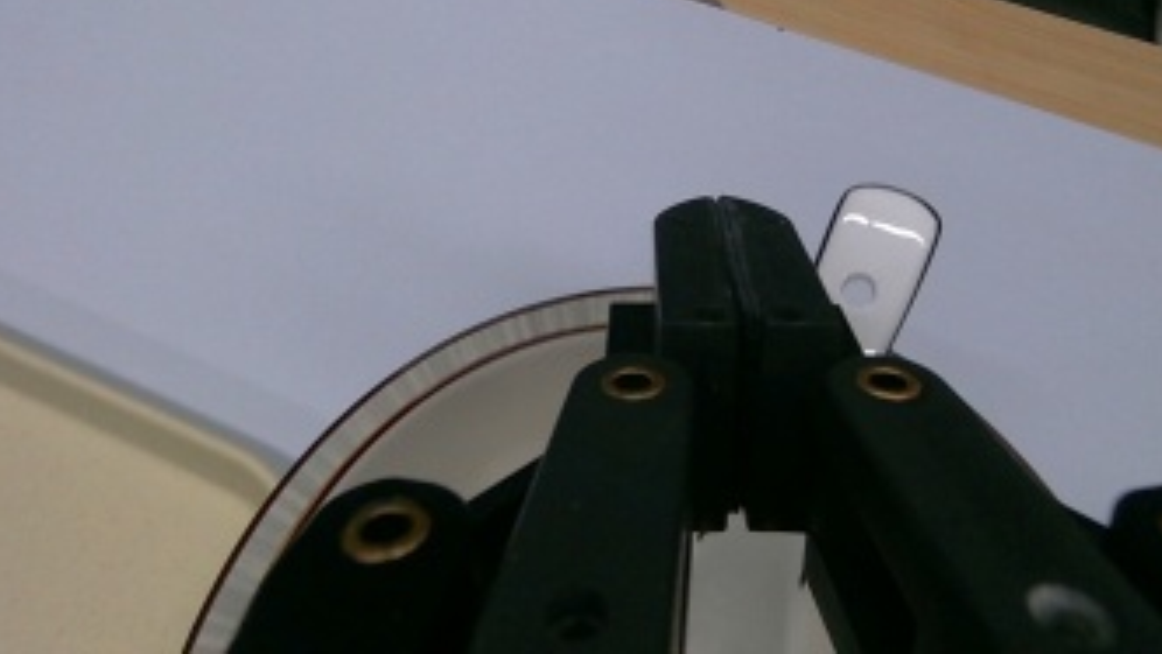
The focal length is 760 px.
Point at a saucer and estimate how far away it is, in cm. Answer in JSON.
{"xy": [435, 382], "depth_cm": 12.8}
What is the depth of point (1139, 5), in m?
1.474
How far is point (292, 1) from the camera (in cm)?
29.4
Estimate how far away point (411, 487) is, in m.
0.064
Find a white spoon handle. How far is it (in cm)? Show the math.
Position in the image: (876, 264)
Endpoints: (821, 245), (918, 284)
Size in pixels = sqrt((918 - 821)**2 + (284 - 245)**2) = 105 px
Real size ~ 1.8 cm
Depth = focal length * real size / size in pixels = 760 * 1.8 / 105 = 13.0 cm
